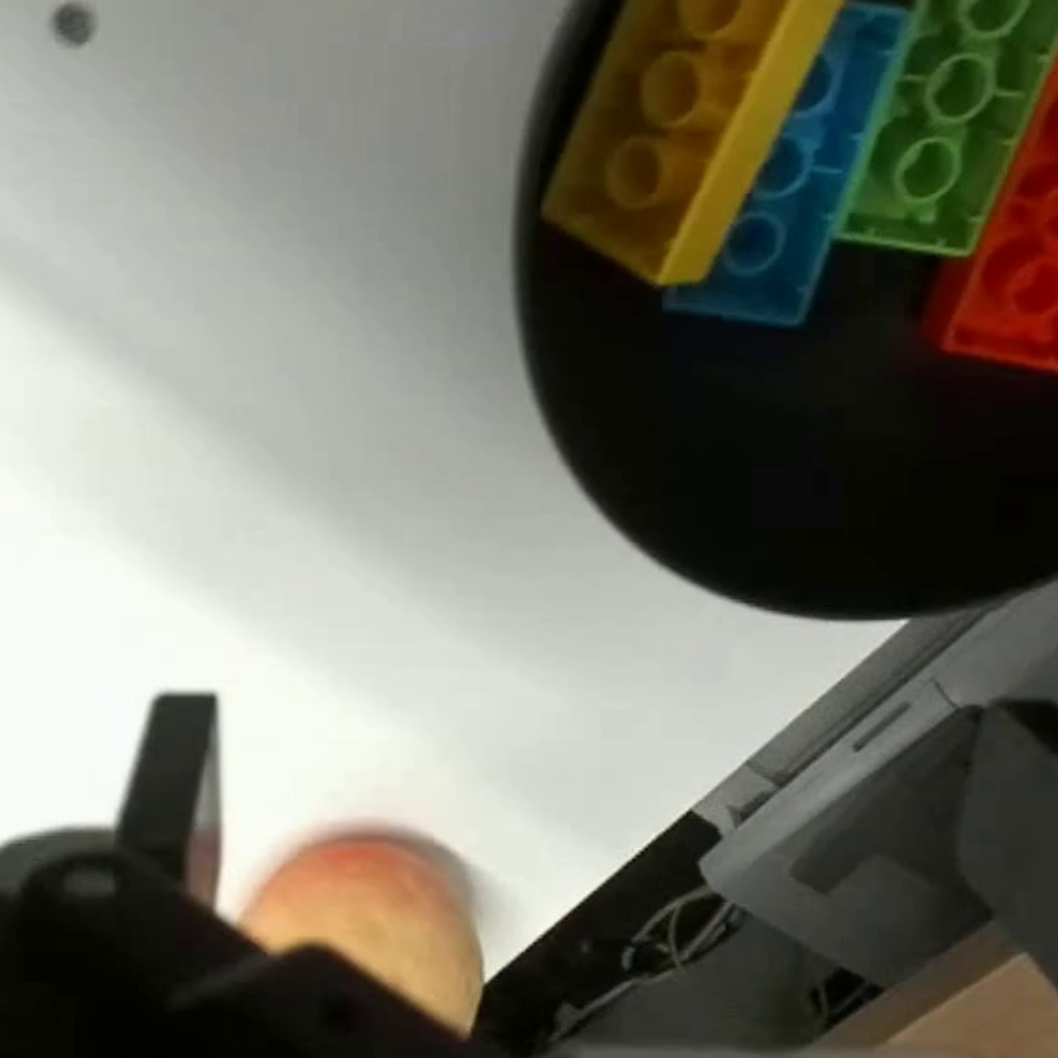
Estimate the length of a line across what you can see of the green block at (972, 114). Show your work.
Physical size ≈ 2.8 cm
Edge pixels: (887, 85), (1025, 132)
Size in pixels = √((1025 - 887)² + (132 - 85)²) = 146 px
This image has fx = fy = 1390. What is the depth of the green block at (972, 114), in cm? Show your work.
Distance = focal length · physical size / size in pixels = 1390 · 2.8 / 146 = 26.7 cm
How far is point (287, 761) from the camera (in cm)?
39.5
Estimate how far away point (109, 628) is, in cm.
36.6
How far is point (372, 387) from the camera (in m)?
0.331
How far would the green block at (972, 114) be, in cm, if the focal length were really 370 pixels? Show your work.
Distance = focal length · physical size / size in pixels = 370 · 2.8 / 146 = 7.1 cm
